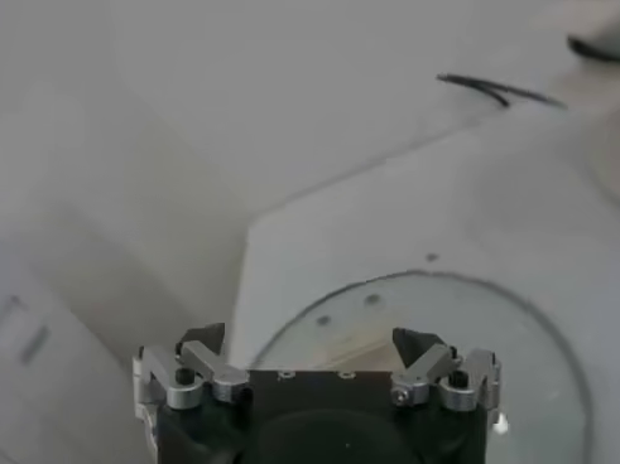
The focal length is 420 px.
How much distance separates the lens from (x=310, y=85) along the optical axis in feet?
2.017

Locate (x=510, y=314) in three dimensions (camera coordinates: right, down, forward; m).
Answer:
(0.165, 0.068, 0.350)

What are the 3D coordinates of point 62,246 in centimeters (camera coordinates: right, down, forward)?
(-43.8, 2.6, 70.7)

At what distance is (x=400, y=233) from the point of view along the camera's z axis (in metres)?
0.506

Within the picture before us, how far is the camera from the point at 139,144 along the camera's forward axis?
633mm

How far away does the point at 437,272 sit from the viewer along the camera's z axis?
1.401 feet

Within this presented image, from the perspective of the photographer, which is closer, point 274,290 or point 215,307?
point 274,290

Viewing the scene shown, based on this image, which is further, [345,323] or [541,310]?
[345,323]

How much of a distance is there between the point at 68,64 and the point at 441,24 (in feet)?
1.727

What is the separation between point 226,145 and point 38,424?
468mm

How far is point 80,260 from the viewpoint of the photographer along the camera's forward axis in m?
0.724

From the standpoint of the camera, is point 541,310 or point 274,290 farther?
point 274,290

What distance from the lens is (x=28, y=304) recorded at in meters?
0.580

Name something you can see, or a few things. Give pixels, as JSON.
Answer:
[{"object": "glass lid", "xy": [513, 347]}]

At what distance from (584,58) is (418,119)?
0.324m

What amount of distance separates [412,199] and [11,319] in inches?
22.51

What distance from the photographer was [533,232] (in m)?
0.419

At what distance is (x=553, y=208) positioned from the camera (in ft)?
1.425
